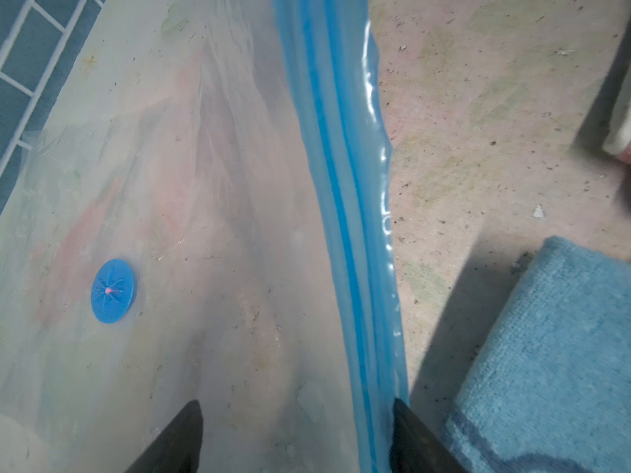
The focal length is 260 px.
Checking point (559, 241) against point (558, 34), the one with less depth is point (559, 241).
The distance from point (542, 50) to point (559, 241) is 122 millimetres.
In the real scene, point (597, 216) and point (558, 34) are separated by 102 millimetres, point to point.
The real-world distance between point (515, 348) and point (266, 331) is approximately 132 millimetres.
